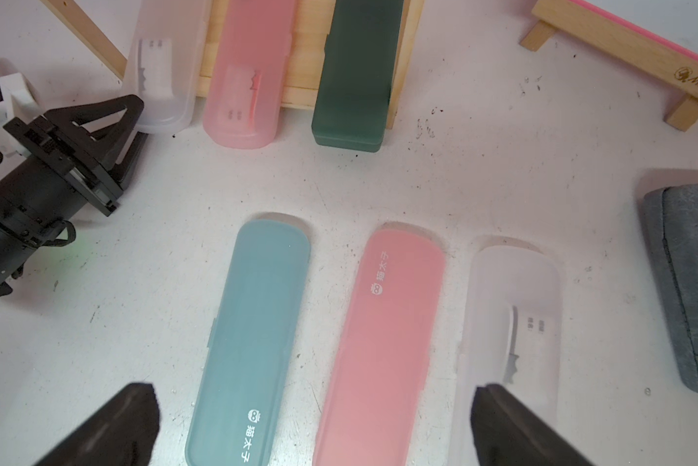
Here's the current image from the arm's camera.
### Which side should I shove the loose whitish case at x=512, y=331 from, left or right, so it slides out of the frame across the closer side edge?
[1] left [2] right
1

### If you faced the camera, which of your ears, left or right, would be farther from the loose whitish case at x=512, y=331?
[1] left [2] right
2

